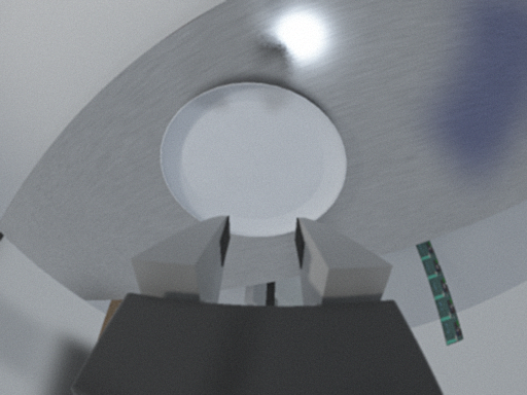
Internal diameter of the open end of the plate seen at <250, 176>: 261 mm
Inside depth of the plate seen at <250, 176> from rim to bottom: 17 mm
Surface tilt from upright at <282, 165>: 90°
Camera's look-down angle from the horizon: 48°
